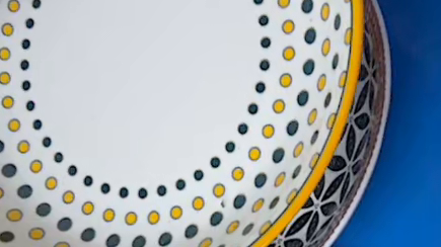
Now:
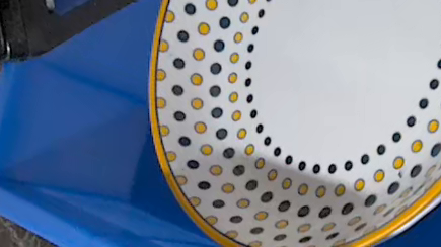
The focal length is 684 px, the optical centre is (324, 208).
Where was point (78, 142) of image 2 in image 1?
out of view
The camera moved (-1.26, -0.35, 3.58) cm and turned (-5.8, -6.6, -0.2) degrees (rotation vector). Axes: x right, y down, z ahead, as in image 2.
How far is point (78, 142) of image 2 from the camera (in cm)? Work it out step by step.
In image 1: out of view, so can't triangulate
Depth ≈ 39.0 cm
